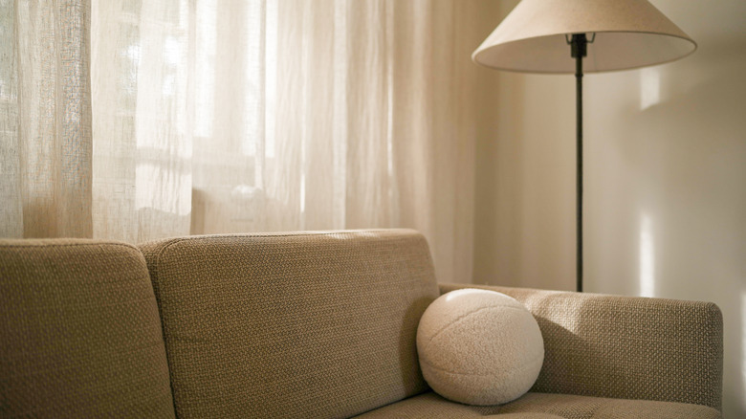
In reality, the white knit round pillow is 0.27 m wide.
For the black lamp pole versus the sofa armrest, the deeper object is the black lamp pole.
